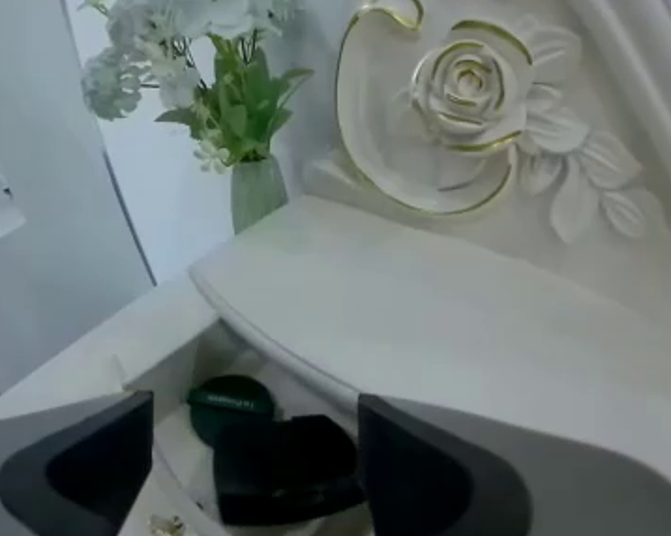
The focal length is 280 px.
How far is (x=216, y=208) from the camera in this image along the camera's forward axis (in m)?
0.399

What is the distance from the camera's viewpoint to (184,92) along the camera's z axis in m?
0.109

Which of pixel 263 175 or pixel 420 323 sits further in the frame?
pixel 263 175

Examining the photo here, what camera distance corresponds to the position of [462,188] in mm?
175

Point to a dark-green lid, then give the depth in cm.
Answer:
[227,402], 16.1 cm

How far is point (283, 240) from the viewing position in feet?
0.626

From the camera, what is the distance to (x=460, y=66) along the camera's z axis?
12.5 cm

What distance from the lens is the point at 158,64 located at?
0.092 meters

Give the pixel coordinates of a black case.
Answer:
[283,469]

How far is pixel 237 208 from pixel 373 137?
5.12 inches

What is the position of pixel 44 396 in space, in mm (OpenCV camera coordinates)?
(-242, 121, 150)

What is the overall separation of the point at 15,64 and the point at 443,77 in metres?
0.746

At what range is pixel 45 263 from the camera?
45.0 cm

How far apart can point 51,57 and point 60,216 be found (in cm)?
37.9

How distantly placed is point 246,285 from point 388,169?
12.2cm

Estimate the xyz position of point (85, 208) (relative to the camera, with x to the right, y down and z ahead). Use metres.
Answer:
(-0.606, -0.148, 0.509)

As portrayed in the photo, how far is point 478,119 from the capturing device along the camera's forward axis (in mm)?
133

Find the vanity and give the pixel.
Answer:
[523,334]

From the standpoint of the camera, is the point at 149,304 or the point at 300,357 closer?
the point at 300,357

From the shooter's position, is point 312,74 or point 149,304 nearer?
point 312,74

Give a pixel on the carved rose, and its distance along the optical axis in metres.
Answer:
(467, 90), 0.129 metres
